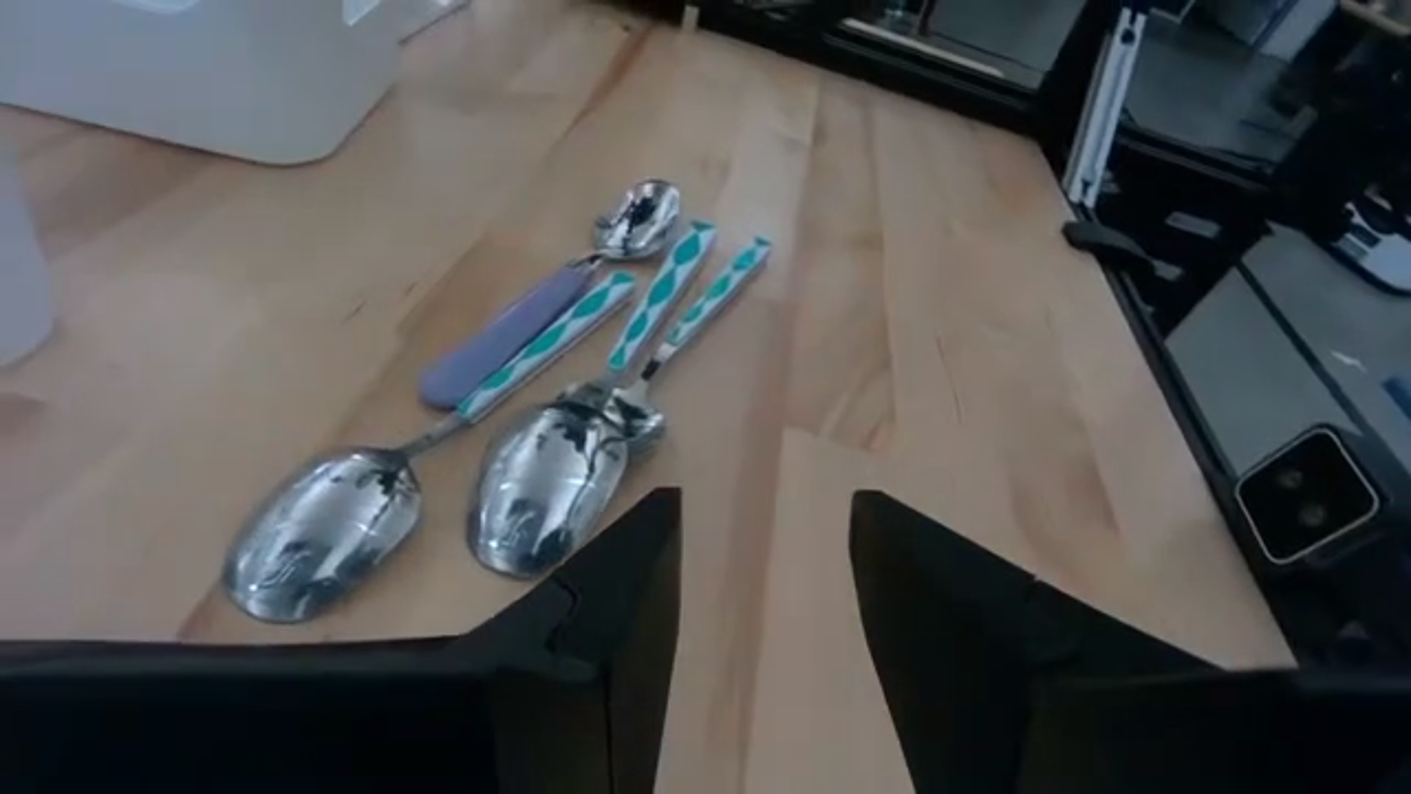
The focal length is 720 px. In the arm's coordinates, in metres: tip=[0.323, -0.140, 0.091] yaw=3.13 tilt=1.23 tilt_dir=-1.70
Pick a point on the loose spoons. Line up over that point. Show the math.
Loose spoons: pixel (554, 444)
Going straight down, the gripper lands at: (630, 776)
Error right in the picture ≈ -0.034 m
Error up in the picture ≈ 0.087 m
Picture right, in the arm's axes = (cos(yaw), sin(yaw)) = (cos(3.13), sin(3.13)) = (-1.000, 0.012)
Picture up, in the arm's axes = (-sin(yaw), cos(yaw)) = (-0.012, -1.000)
Move = error right × picture right + error up × picture up = -0.034 × (-1.000, 0.012) + 0.087 × (-0.012, -1.000) = (0.033, -0.087) m
New position = tip + move = (0.323, -0.140) + (0.033, -0.087) = (0.356, -0.227) m
Distance to move = √(0.033² + (-0.087)²) = 0.093 m
Lined up before moving (within 0.02 m)? 0.093 ≥ 0.02, so no
